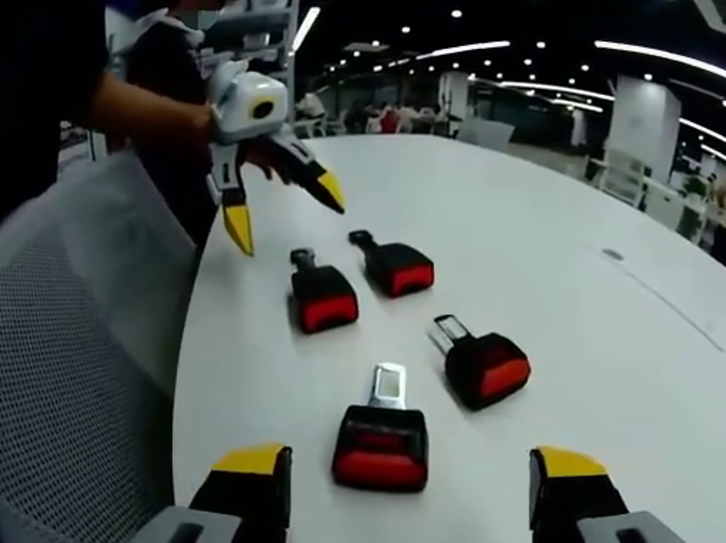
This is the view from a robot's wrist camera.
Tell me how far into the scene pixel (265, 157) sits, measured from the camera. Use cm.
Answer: 33.0
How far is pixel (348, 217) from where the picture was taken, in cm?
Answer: 48.3
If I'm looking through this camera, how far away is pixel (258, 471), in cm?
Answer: 7.6
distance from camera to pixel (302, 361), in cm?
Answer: 22.8
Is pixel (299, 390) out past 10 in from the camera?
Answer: no
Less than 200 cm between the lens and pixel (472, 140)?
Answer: yes
